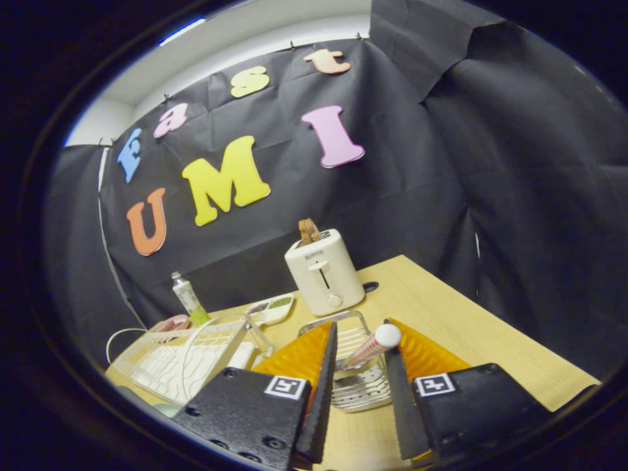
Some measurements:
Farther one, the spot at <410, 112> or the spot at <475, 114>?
The spot at <410, 112>

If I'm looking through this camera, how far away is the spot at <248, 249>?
0.712 m

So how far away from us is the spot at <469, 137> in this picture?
0.479 m

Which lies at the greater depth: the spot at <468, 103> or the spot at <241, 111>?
The spot at <241, 111>

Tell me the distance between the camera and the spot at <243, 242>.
0.711 m

